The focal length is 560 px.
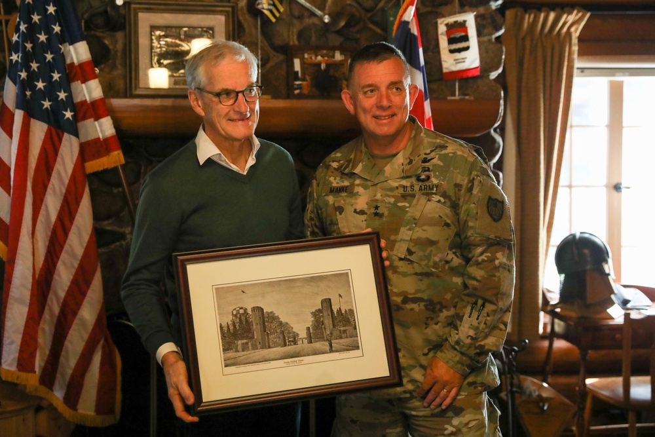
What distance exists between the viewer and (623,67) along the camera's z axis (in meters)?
3.53

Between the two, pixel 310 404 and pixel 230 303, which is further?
pixel 310 404

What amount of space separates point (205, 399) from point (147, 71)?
1.84 meters

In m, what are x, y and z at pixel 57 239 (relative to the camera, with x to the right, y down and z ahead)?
(-1.11, 0.09, 2.29)

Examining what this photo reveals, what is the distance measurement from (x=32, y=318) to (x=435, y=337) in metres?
1.57

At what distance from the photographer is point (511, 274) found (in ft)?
5.09

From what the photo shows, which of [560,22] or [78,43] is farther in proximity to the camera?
[560,22]

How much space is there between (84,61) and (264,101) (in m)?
0.77

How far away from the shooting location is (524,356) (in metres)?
3.40

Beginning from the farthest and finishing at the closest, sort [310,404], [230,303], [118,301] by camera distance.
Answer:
1. [118,301]
2. [310,404]
3. [230,303]

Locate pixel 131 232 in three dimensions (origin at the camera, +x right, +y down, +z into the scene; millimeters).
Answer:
(-980, 72, 2785)

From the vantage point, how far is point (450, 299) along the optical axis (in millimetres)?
1625

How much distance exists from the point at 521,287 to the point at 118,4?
2587mm

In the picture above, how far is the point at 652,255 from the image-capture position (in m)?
3.87

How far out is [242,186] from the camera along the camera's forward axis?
161cm

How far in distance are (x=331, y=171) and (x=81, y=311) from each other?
4.25ft

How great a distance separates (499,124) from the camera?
3.19 metres

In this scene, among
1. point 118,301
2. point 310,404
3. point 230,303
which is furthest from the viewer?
point 118,301

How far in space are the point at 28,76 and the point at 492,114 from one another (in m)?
2.07

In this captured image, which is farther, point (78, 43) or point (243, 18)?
point (243, 18)

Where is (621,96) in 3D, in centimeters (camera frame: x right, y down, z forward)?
(198, -82, 374)

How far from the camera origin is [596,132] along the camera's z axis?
378 cm

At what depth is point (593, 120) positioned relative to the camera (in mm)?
3768
